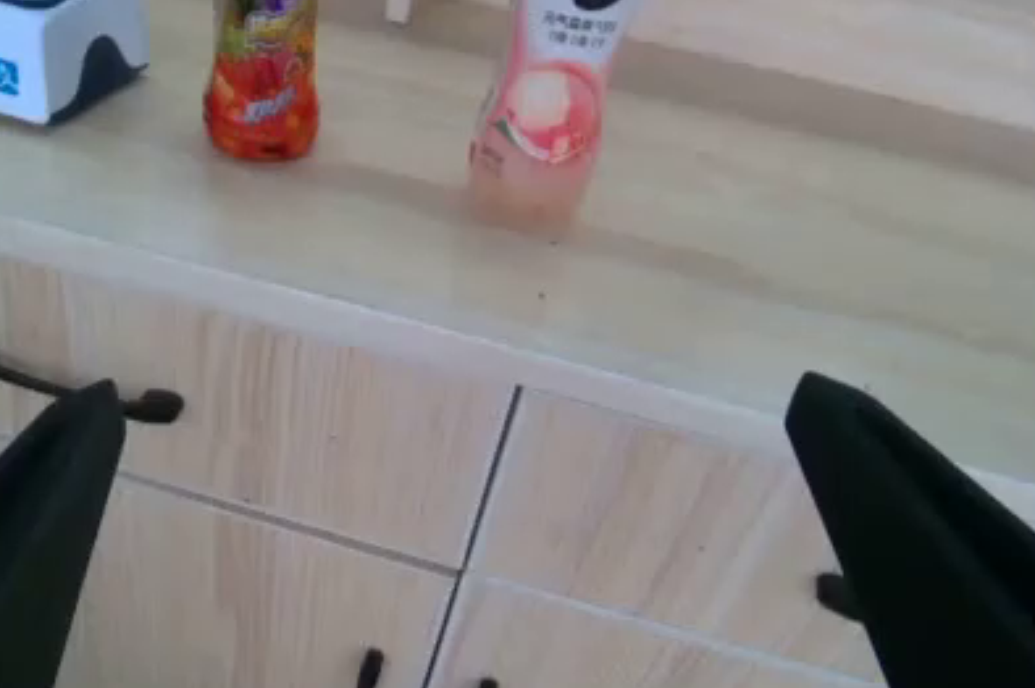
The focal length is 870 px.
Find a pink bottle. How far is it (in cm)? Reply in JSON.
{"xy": [552, 87], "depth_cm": 39.9}
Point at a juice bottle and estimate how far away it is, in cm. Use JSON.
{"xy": [264, 64], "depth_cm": 43.5}
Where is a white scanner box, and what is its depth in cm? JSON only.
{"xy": [14, 32], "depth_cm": 43.8}
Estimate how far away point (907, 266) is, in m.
0.506
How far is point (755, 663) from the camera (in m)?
0.474
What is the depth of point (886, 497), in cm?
9.9
